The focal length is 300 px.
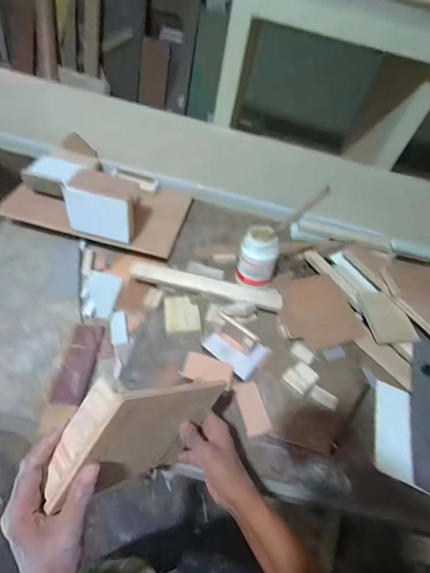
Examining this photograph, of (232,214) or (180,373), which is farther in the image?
(232,214)

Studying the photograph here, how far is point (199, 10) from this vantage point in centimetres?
201.9

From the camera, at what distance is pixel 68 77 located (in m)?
2.149

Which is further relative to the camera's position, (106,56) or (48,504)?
(106,56)

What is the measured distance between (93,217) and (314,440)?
61.7 centimetres

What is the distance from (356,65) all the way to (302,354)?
40.65 inches

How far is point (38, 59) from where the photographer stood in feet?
6.840

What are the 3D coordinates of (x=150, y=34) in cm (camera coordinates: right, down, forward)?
(-48.1, -188.3, 227.5)

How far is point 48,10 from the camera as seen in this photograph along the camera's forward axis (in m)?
1.985

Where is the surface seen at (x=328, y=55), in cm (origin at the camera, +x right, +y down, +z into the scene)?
(41.6, -84.5, 111.0)

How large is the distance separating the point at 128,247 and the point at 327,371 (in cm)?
50.3

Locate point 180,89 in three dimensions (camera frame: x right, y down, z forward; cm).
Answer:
(-25.3, -146.1, 225.8)

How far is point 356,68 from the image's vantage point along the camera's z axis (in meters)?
1.031

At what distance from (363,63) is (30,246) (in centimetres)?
116.9

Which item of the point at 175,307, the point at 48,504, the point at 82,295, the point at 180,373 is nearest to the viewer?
the point at 48,504

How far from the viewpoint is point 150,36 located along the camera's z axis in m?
2.280

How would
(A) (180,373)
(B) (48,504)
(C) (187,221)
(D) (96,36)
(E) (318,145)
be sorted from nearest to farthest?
(B) (48,504) → (A) (180,373) → (C) (187,221) → (E) (318,145) → (D) (96,36)

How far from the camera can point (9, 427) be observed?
500 millimetres

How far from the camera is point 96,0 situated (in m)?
2.004

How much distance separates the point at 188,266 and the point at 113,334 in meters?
0.220

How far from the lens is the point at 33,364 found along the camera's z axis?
562mm

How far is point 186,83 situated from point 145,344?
2.310 meters

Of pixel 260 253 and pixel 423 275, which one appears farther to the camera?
pixel 423 275
